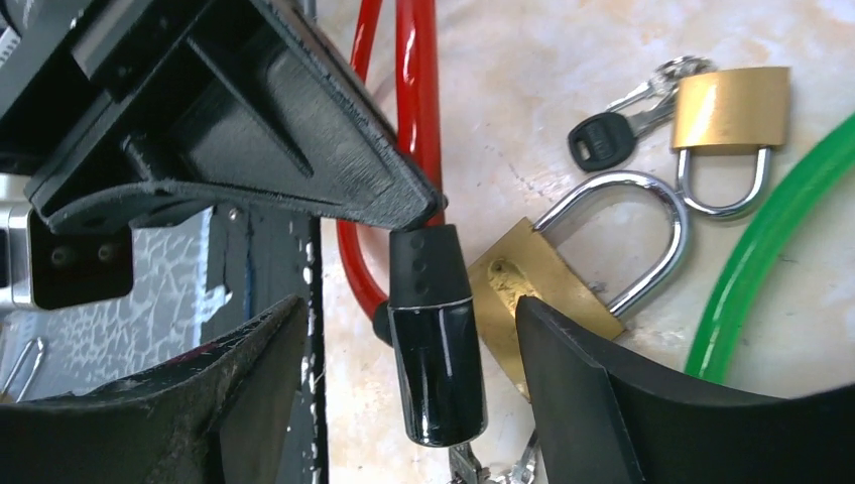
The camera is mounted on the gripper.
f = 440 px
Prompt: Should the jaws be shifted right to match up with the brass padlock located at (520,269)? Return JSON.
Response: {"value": true}

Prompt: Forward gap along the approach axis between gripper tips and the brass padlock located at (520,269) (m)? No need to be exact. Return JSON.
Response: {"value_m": 0.04}

